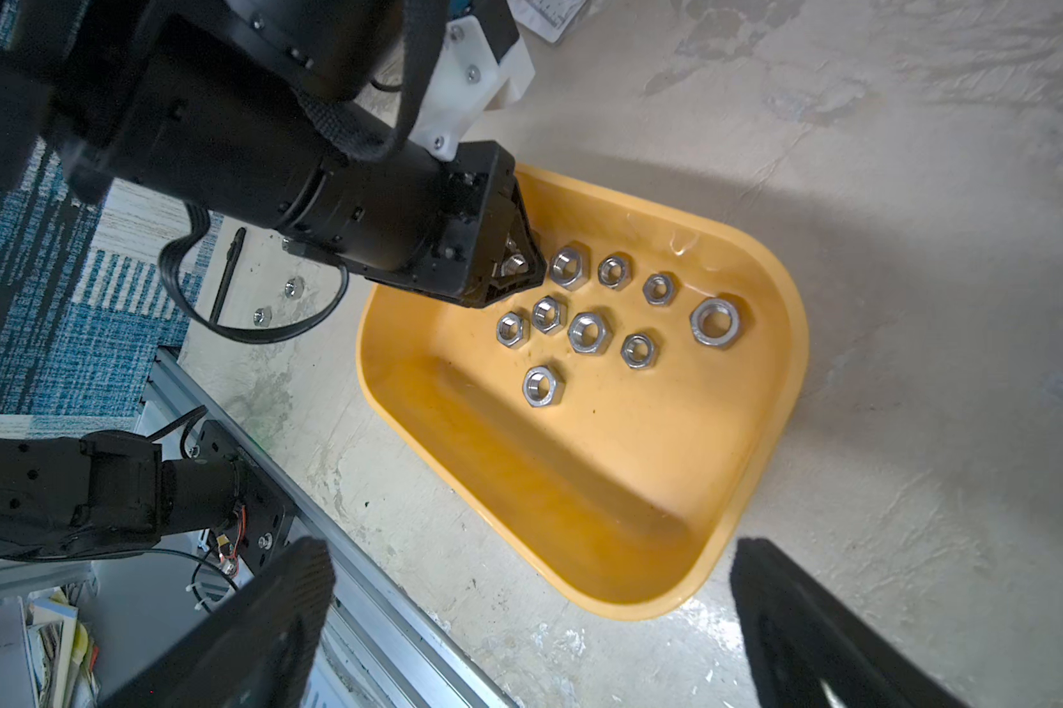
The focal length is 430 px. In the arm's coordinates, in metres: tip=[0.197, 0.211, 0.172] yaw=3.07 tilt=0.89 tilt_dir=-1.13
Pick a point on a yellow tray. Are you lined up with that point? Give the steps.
Yellow tray: pixel (780, 406)
Where the gripper would land, going straight down: (688, 503)
Offset right in the image ≈ 0.049 m
Offset up in the image ≈ 0.040 m
Image right, in the arm's axes = (cos(yaw), sin(yaw)) = (cos(3.07), sin(3.07)) = (-0.997, 0.072)
Image up, in the arm's axes = (-sin(yaw), cos(yaw)) = (-0.072, -0.997)
Move = offset right × image right + offset up × image up = 0.049 × (-0.997, 0.072) + 0.040 × (-0.072, -0.997) = (-0.052, -0.036) m
Target = tip + move = (0.197, 0.211) + (-0.052, -0.036) = (0.145, 0.175) m
Distance to move = √((-0.052)² + (-0.036)²) = 0.063 m
Lined up (within 0.02 m)? 0.063 ≥ 0.02, so no
